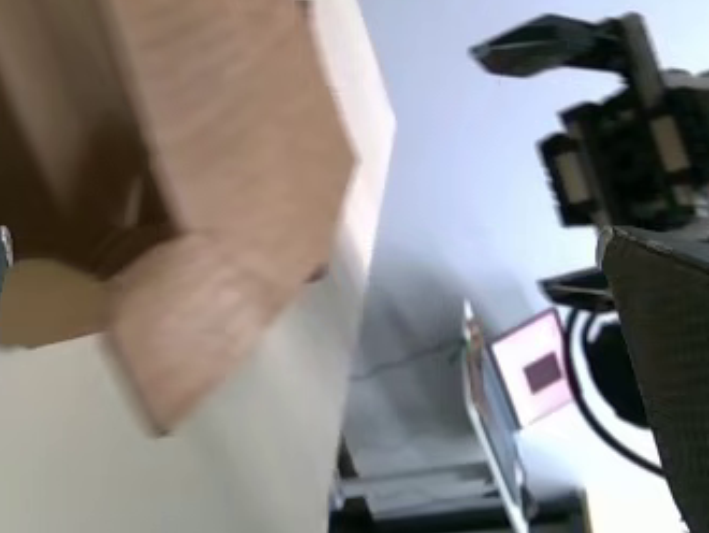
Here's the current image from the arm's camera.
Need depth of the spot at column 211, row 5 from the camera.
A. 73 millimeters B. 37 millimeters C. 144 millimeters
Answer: C
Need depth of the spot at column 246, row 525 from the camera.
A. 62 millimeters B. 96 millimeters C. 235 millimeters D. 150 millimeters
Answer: C
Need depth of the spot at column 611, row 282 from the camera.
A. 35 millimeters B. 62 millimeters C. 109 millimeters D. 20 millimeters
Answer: C
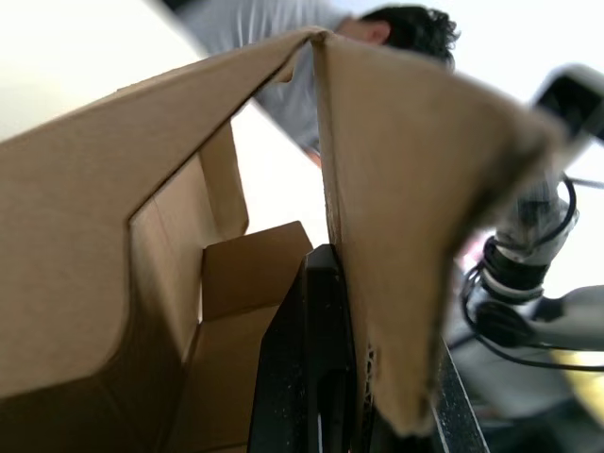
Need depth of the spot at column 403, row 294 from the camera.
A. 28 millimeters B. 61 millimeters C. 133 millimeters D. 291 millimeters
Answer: B
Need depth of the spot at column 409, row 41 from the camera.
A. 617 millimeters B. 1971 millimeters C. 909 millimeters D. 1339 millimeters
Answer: C
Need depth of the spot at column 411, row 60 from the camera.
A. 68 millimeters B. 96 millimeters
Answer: A
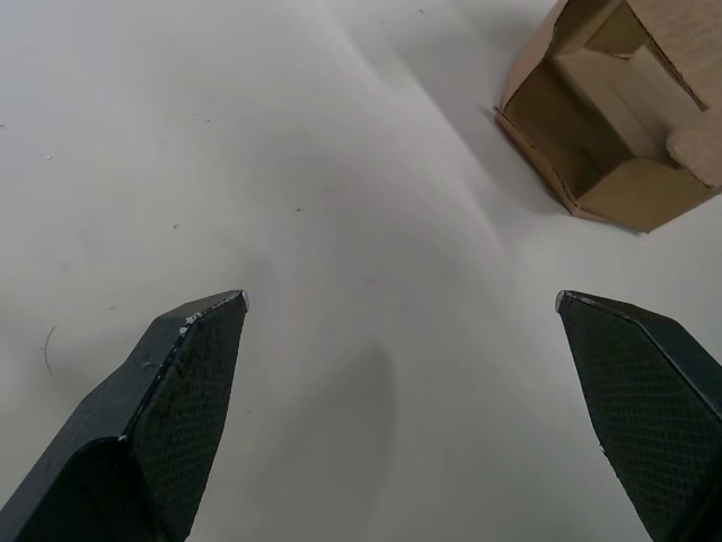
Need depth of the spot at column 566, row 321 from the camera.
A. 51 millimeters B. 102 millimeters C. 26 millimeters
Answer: B
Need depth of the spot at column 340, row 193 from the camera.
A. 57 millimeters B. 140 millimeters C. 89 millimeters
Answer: B
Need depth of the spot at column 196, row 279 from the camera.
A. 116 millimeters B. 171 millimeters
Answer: A
